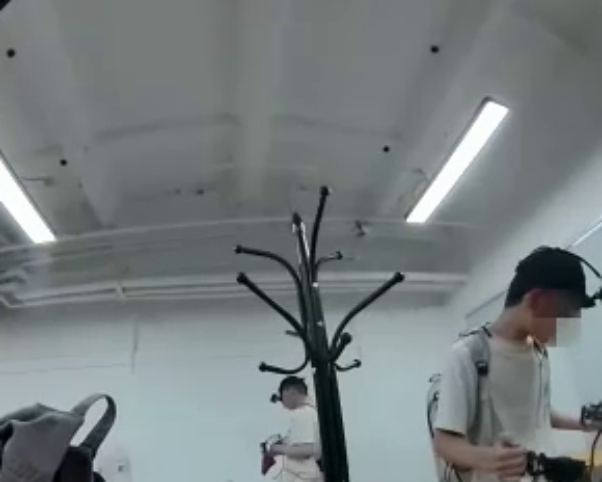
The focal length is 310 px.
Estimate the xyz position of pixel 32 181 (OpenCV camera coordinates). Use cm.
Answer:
(-262.2, -81.1, 260.9)

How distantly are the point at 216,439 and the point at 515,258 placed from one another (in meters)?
3.648

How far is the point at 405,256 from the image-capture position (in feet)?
13.351

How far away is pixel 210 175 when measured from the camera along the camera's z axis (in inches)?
132.48

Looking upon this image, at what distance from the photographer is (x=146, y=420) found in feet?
7.978

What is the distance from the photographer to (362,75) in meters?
2.828

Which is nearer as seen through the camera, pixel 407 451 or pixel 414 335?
pixel 407 451

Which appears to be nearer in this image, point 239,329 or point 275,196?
point 239,329

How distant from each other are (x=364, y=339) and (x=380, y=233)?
1.303 meters

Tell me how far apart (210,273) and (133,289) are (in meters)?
0.867

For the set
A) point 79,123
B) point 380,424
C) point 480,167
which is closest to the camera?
point 79,123

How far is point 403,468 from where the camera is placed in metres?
2.680

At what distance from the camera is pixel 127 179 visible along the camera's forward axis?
3065mm

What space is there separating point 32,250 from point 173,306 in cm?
172.7

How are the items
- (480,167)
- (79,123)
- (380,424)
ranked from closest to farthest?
(79,123), (380,424), (480,167)

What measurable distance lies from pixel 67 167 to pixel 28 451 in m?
3.354

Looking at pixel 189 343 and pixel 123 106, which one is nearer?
pixel 123 106

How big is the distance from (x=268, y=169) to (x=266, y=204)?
1.659 ft

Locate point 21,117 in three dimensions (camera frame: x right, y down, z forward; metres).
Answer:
(-2.260, -1.272, 2.154)

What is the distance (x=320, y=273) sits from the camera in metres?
3.340

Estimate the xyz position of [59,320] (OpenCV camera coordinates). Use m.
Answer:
(-2.737, 0.736, 2.848)

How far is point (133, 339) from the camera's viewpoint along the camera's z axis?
292.6 cm

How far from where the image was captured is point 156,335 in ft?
9.892
